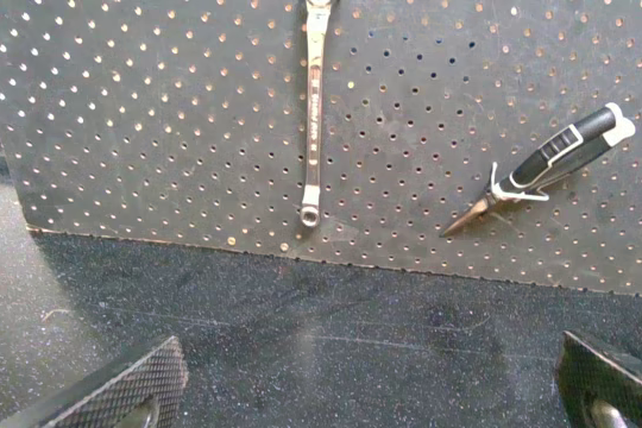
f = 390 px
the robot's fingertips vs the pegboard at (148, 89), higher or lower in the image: lower
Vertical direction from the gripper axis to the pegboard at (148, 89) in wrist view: up
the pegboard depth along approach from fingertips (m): 0.25
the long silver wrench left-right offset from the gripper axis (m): 0.06 to the left
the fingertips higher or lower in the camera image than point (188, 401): higher
